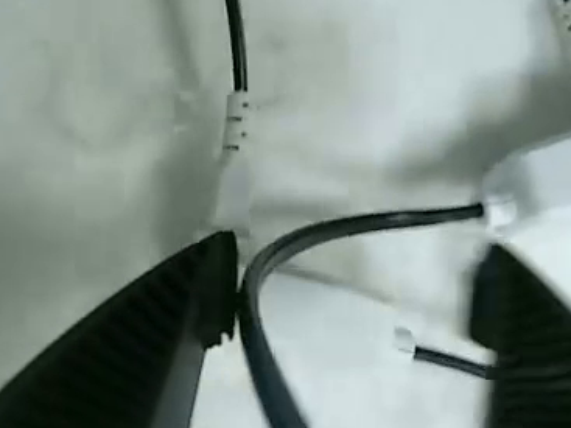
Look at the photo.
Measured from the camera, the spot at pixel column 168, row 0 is 0.19 metres away.
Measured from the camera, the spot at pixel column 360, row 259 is 0.19 metres away.
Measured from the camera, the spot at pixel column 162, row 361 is 0.10 metres away.
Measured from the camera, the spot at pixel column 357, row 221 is 0.18 metres away.
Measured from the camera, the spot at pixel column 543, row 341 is 0.11 metres away.
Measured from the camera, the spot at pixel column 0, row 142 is 0.18 metres away.
